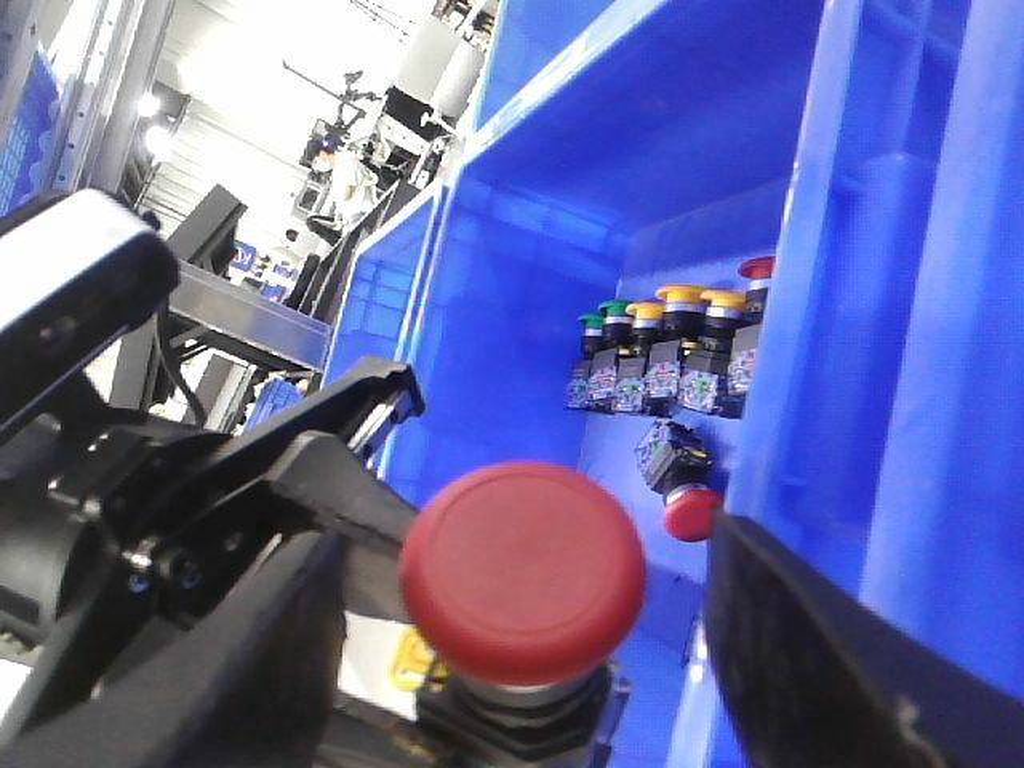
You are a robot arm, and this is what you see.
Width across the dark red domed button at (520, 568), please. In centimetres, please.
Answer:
Maybe 3.7 cm.
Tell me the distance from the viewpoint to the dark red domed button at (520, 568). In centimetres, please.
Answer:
It's 11.9 cm away.
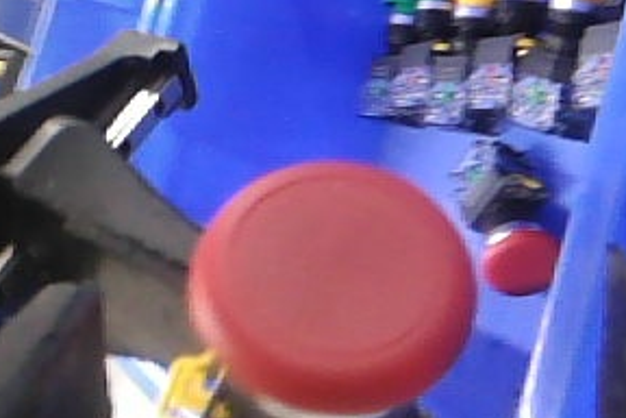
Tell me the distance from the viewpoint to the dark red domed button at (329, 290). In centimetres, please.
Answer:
It's 14.0 cm away.
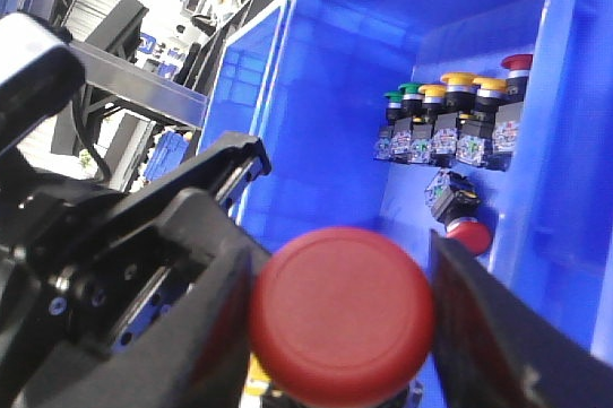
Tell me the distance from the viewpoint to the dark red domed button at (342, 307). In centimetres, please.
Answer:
It's 11.0 cm away.
